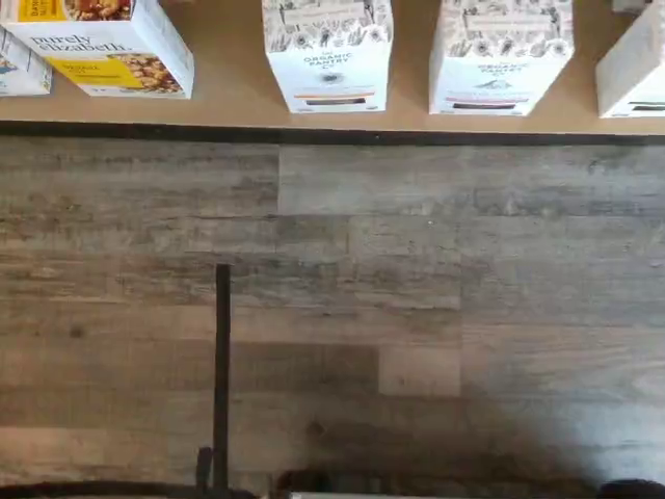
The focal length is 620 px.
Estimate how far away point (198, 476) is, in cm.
81.5
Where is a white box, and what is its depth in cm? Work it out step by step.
Pixel: (328, 47)
Endpoints: (267, 56), (390, 56)
Span in pixels = 390 − 267 = 123 px
Actual span ≈ 12.1 cm
Distance from the camera = focal length × actual span / span in pixels = 620 × 12.1 / 123 = 61.0 cm
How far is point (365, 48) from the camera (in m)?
0.605
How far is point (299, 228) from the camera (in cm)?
84.2
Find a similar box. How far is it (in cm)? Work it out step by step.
Pixel: (116, 47)
Endpoints: (32, 49), (187, 49)
Span in pixels = 187 − 32 = 155 px
Actual span ≈ 17.0 cm
Distance from the camera = focal length × actual span / span in pixels = 620 × 17.0 / 155 = 68.0 cm
